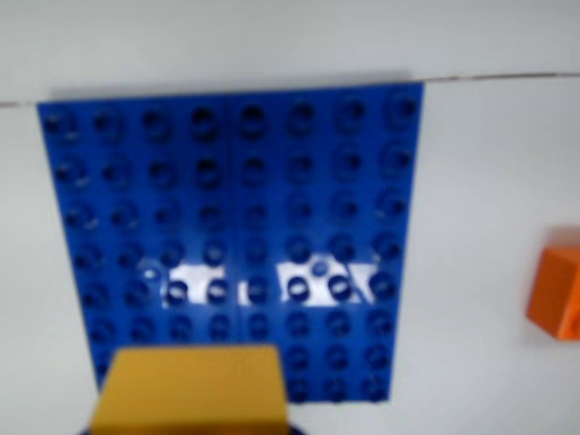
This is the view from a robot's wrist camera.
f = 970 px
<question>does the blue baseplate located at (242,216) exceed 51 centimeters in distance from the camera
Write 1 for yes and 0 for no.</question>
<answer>0</answer>
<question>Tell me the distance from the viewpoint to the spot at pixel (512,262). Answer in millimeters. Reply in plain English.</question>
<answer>From the lens, the spot at pixel (512,262) is about 308 millimeters away.</answer>
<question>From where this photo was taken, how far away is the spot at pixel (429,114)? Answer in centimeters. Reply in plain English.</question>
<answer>From the lens, the spot at pixel (429,114) is about 28.7 centimeters away.</answer>
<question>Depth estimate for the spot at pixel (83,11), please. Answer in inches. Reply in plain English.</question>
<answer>The distance from the camera to the spot at pixel (83,11) is 10.5 inches.</answer>
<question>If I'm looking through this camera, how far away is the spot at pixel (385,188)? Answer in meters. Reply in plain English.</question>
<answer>From where the picture was taken, the spot at pixel (385,188) is about 0.289 meters away.</answer>
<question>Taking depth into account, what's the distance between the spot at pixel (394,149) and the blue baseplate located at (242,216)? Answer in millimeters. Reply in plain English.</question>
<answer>Measured in 3D, the distance from the spot at pixel (394,149) to the blue baseplate located at (242,216) is 49 millimeters.</answer>
